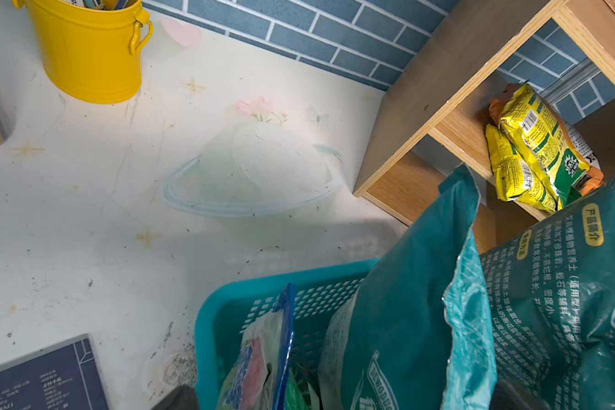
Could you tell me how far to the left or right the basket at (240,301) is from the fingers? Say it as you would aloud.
Nine centimetres to the left
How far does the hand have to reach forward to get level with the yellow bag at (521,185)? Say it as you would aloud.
Twenty-eight centimetres
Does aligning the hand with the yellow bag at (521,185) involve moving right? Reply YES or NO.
YES
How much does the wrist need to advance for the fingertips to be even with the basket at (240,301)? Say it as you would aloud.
Fourteen centimetres
